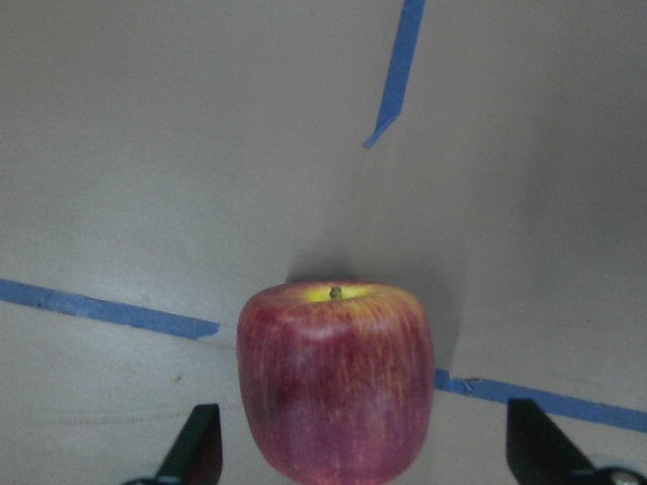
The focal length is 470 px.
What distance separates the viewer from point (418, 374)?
158mm

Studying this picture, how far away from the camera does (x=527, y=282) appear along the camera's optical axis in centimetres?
21.9

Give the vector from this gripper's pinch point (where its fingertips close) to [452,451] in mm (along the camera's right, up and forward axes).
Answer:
(48, -41, 62)

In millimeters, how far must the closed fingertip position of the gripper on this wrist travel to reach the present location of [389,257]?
79

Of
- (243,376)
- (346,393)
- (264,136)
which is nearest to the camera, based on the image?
(346,393)

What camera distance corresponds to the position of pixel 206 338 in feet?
0.719

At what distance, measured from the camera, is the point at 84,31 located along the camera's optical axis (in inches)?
8.40

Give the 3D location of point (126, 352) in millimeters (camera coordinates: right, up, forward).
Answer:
(-93, -51, 219)

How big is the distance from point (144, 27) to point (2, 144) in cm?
8.5

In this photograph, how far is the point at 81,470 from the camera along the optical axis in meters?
0.221

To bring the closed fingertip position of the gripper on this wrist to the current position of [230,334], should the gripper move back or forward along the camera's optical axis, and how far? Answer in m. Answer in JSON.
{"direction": "forward", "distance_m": 0.059}

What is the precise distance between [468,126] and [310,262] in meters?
0.096

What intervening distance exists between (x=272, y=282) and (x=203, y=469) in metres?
0.102

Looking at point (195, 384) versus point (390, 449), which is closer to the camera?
point (390, 449)

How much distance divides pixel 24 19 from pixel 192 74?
81 mm

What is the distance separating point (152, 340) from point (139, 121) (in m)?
0.101

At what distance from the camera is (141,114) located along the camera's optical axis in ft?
0.705

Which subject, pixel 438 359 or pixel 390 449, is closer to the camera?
pixel 390 449

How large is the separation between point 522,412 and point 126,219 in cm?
17.9

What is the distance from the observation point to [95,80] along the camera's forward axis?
0.214 metres

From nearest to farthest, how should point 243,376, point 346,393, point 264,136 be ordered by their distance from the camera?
point 346,393 < point 243,376 < point 264,136

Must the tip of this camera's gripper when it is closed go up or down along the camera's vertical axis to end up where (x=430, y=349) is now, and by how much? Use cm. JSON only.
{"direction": "up", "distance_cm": 1.9}

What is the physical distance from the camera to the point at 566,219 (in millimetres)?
218

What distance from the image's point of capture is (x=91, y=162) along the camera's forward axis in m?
0.216

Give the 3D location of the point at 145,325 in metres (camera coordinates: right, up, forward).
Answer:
(-0.084, -0.039, 0.219)

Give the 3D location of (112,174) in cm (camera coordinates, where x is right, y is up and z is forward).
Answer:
(-9.8, 3.1, 21.6)

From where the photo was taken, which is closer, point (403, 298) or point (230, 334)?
point (403, 298)
